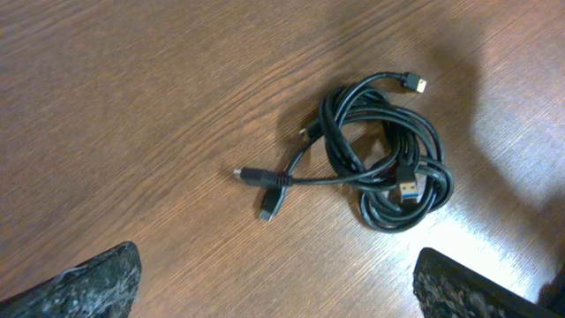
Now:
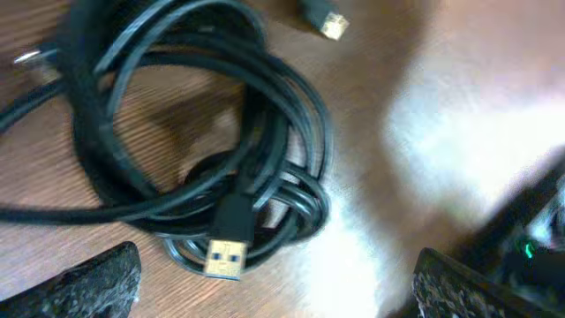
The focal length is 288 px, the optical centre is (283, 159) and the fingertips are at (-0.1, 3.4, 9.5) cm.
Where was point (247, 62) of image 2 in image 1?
[385, 112]
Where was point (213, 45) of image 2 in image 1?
[368, 110]
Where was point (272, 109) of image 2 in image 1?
[402, 132]
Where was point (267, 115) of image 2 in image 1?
[400, 135]
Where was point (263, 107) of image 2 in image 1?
[396, 133]
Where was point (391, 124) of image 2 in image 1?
[478, 130]
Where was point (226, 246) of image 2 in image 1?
[406, 184]
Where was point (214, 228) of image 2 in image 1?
[397, 179]
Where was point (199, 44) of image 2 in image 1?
[362, 111]
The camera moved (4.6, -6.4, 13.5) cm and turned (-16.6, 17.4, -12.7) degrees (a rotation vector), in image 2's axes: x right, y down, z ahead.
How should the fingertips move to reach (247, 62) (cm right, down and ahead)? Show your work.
Match in image 1: (385, 112)
Lens distortion: small
Corrected for the turn = (385, 112) rotated by (16.6, -17.4, 12.7) degrees = (315, 41)
Disparity in x = 315 − 247 = 68 px
Pixels from centre = 315 − 283 = 32 px
Depth = (focal length × move right − pixels from centre × move ahead) / disparity = (288 × 4.6 − 32 × 13.5) / 68 = (1324.8 − 432) / 68 = 892.8 / 68 = 13.1 cm
Right of the camera = (x − centre x) × depth / focal length = (247 − 283) × 13.1 / 288 = -1.6 cm
Down from the camera = (y − centre y) × depth / focal length = (62 − 159) × 13.1 / 288 = -4.4 cm
From the fingertips = (right, down, depth) − fingertips = (-1.6, -4.4, 13.1) − (-0.1, 3.4, 9.5) = (-1.5, -7.8, 3.6) cm
If I closed now, would that point be between the fingertips? no
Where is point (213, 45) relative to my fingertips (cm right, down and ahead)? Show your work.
Match in image 1: (368, 110)
Lens distortion: small
Corrected for the turn = (368, 110) rotated by (16.6, -17.4, 12.7) degrees = (300, 34)
Disparity in x = 300 − 213 = 87 px
Pixels from centre = 300 − 283 = 17 px
Depth = (focal length × move right − pixels from centre × move ahead) / disparity = (288 × 4.6 − 17 × 13.5) / 87 = (1324.8 − 229.5) / 87 = 1095.3 / 87 = 12.6 cm
Right of the camera = (x − centre x) × depth / focal length = (213 − 283) × 12.6 / 288 = -3.1 cm
Down from the camera = (y − centre y) × depth / focal length = (45 − 159) × 12.6 / 288 = -5.0 cm
From the fingertips = (right, down, depth) − fingertips = (-3.1, -5.0, 12.6) − (-0.1, 3.4, 9.5) = (-3.0, -8.4, 3.1) cm
If I closed now, would that point be between the fingertips? no
